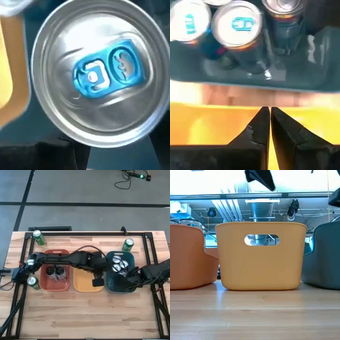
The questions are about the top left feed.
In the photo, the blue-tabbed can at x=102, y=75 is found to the left of the gripper.
